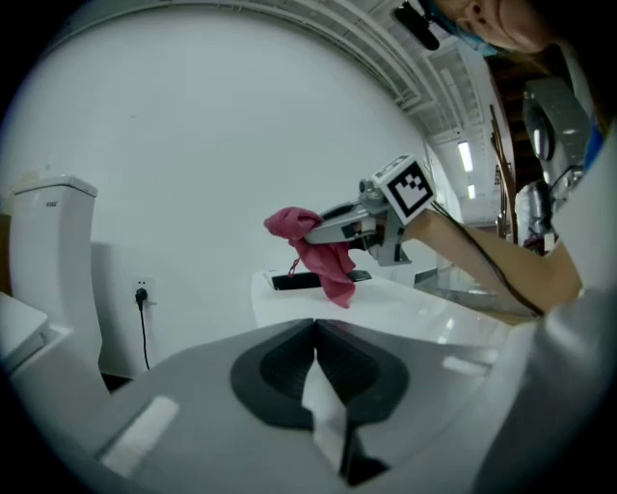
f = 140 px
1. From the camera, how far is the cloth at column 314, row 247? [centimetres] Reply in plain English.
23.5 cm.
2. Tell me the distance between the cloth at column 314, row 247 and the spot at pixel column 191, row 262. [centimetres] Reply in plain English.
Roughly 41.0 cm.
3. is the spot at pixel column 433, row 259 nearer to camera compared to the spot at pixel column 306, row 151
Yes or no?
no
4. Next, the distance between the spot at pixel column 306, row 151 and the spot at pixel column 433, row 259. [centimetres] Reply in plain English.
roughly 186.2 cm
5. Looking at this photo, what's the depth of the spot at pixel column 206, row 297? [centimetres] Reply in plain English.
Close to 40.0 cm.
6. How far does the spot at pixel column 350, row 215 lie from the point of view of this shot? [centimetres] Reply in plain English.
Maybe 19.5 cm.
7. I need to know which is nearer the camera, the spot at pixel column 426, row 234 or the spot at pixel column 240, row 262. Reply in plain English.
The spot at pixel column 426, row 234, I think.
